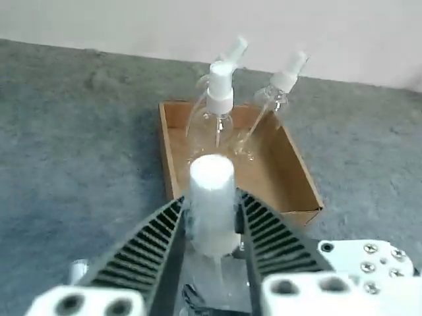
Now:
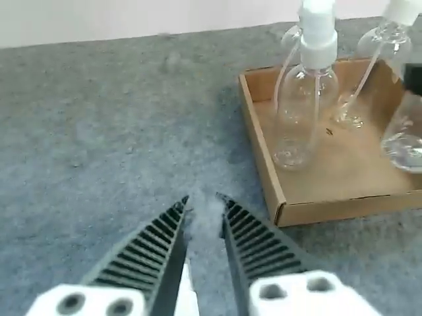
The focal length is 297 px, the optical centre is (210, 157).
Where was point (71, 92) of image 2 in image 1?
out of view
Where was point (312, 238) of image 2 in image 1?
hidden
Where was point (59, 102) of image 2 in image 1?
out of view
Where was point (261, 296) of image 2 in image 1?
on the gripper
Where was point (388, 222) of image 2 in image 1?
hidden
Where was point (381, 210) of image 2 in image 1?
hidden
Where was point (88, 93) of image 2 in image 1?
[4, 94]
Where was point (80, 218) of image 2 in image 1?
out of view
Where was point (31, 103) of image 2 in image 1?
out of view
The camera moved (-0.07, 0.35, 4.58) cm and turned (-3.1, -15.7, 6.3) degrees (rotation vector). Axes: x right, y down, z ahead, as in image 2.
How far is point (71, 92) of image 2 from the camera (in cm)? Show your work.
Same point in image 1: out of view, so can't triangulate
Depth ~ 35.3 cm
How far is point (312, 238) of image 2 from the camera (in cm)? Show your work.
Same point in image 1: hidden, so can't triangulate
Depth ~ 23.8 cm
